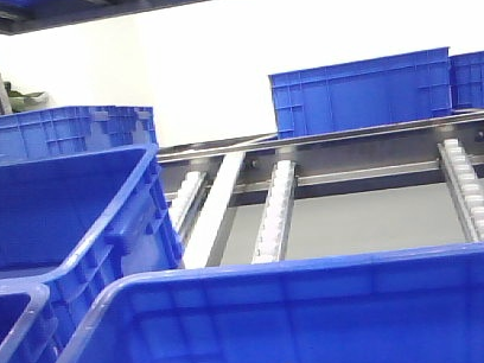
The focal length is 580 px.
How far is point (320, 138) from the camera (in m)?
1.110
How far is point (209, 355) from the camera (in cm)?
50.5
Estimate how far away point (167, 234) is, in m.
0.765
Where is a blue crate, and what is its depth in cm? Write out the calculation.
Pixel: (402, 87)
Edge pixels: (274, 107), (449, 81)
Apparent size = √((449 - 274)² + (107 - 81)²) = 177 px
Real size ≈ 42.3 cm
Depth = focal length · real size / apparent size = 580 · 42.3 / 177 = 138.6 cm
